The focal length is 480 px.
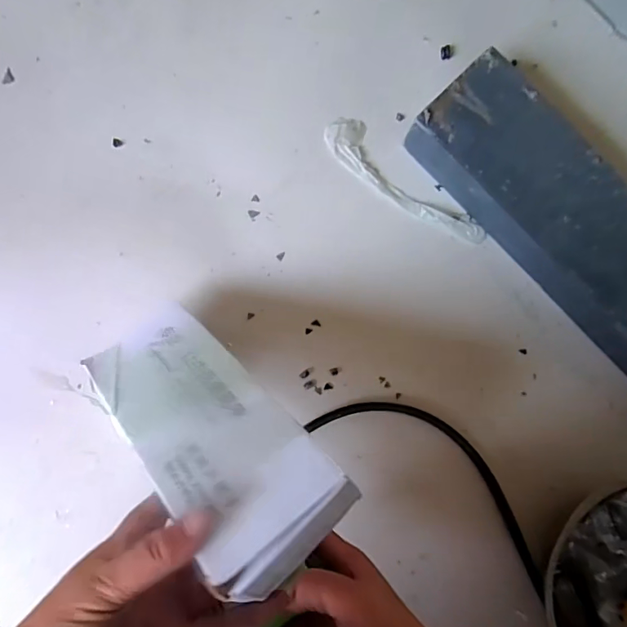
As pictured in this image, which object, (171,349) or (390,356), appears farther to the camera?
(390,356)

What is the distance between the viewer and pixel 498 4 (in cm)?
49.6

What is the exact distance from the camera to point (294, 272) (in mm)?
454

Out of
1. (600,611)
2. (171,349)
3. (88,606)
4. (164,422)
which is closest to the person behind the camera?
(88,606)

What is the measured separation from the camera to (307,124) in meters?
0.466

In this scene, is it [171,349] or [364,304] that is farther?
[364,304]

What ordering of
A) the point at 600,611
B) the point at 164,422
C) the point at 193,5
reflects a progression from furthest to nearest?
the point at 193,5 → the point at 600,611 → the point at 164,422

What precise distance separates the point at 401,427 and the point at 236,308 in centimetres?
19.1

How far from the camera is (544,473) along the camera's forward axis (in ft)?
1.488

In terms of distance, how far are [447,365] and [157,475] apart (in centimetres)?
29.0

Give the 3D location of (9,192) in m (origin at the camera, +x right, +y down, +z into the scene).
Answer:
(-0.273, -0.109, 0.428)

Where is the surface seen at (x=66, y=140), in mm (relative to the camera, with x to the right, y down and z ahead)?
(-228, -160, 440)

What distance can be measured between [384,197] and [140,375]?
27.9cm

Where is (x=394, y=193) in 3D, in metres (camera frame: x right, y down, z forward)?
(0.080, -0.118, 0.469)

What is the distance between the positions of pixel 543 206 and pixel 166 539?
394 millimetres

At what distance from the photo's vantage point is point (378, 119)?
474 millimetres

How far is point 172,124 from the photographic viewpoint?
0.455m

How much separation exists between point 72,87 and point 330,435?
40.5 centimetres

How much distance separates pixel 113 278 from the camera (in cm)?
43.0

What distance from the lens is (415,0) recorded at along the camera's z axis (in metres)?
0.487

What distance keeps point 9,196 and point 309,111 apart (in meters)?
0.287

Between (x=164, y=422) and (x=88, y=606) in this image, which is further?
(x=164, y=422)

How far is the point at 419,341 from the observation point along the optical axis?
46.2cm
